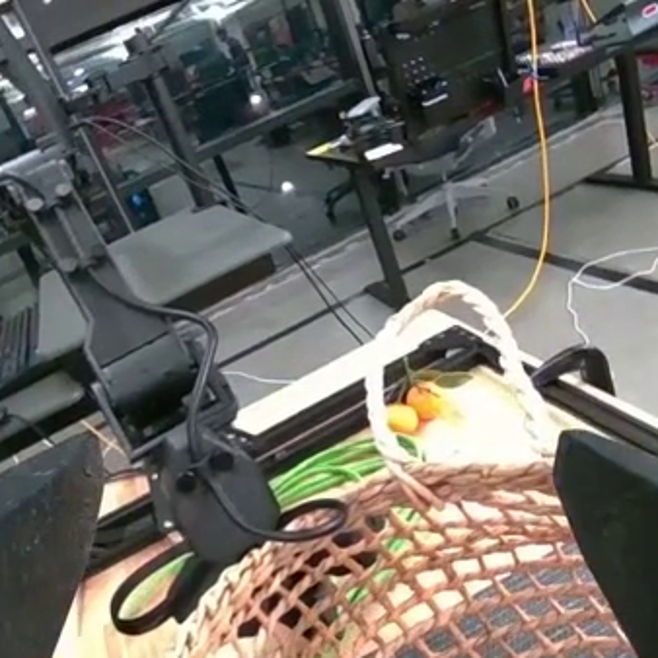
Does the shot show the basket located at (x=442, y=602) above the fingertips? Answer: no
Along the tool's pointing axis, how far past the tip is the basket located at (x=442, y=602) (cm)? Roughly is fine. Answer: 23
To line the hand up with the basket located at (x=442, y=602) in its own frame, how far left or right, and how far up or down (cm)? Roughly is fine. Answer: right by 10, down by 25
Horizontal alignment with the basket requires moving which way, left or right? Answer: right
